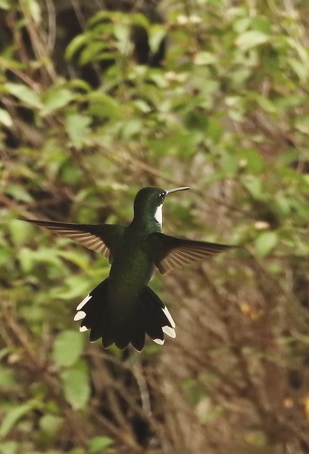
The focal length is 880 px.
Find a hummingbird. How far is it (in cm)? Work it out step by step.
Pixel: (131, 271)
Edge pixels: (115, 344), (153, 186)
Apparent span = √((153 - 115)² + (344 - 186)²) = 163 px
Actual span ≈ 9.0 cm
Depth = focal length × actual span / apparent span = 880 × 9.0 / 163 = 48.6 cm
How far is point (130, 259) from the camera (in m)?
0.504
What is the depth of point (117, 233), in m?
0.523
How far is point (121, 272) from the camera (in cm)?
50.6
